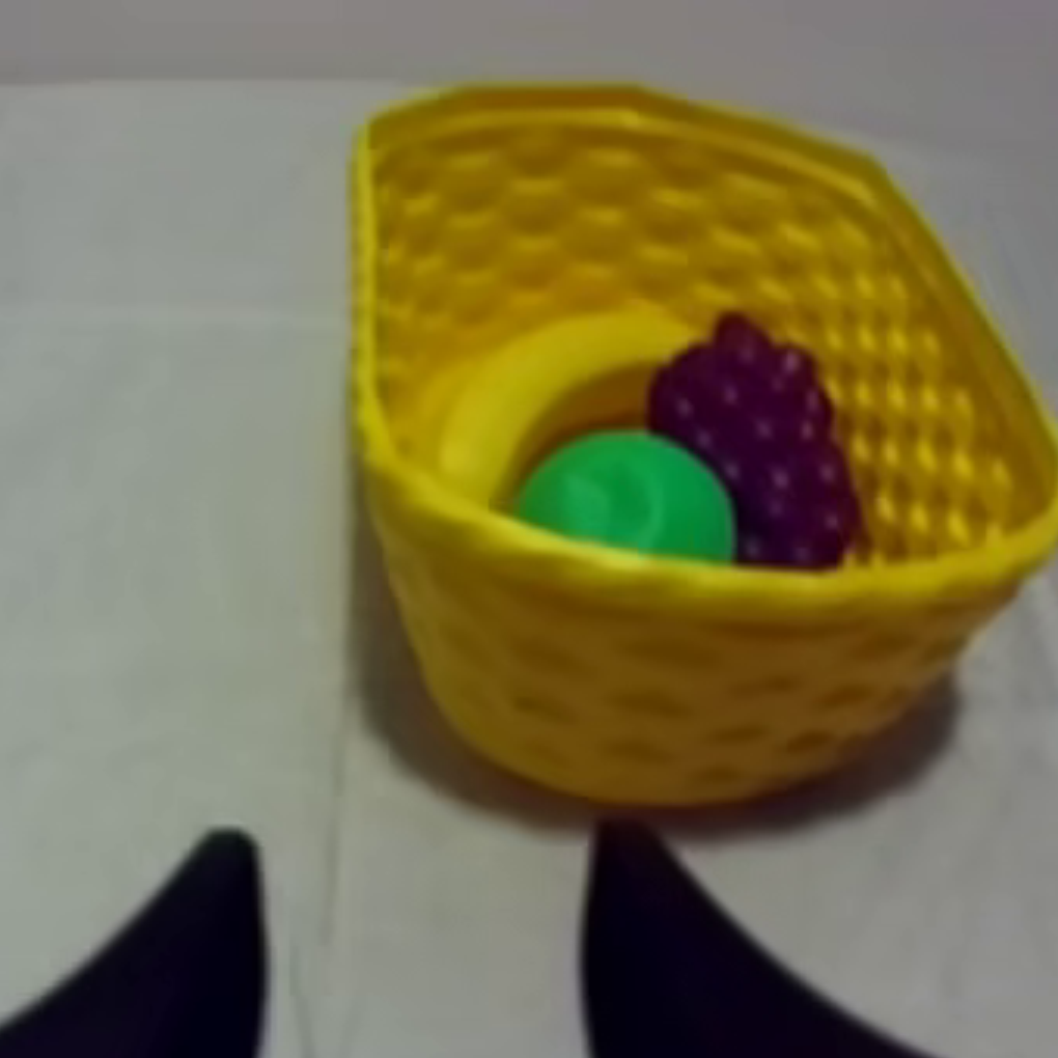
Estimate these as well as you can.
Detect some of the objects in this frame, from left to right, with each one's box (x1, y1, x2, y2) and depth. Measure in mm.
1. yellow banana: [433, 308, 697, 504], 373 mm
2. green toy fruit: [513, 429, 734, 560], 308 mm
3. purple grape bunch: [647, 311, 862, 569], 356 mm

